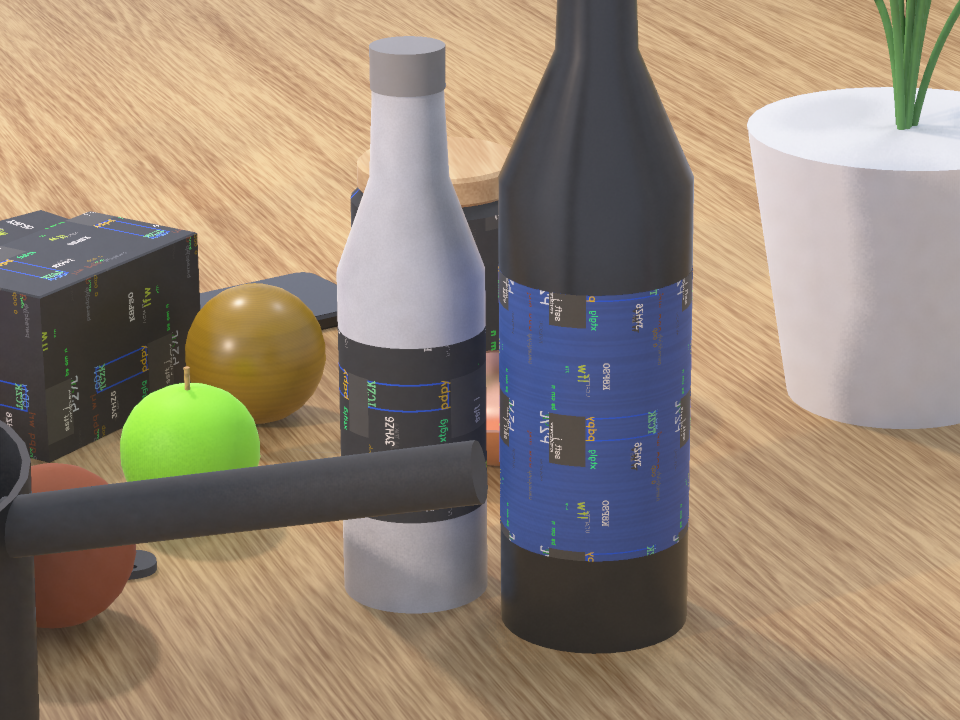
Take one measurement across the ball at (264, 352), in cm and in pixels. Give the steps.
Real size ≈ 6.5 cm
Edge pixels: (199, 311), (316, 385)
Apparent size = sqrt((316 - 199)^2 + (385 - 311)^2) = 138 px
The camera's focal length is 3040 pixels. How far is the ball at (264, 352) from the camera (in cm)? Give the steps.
Distance = focal length * real size / apparent size = 3040 * 6.5 / 138 = 143.2 cm
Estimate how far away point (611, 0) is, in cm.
114.0
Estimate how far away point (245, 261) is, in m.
1.68
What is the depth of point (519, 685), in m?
1.18
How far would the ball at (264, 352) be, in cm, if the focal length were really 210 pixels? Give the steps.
Distance = focal length * real size / apparent size = 210 * 6.5 / 138 = 9.9 cm
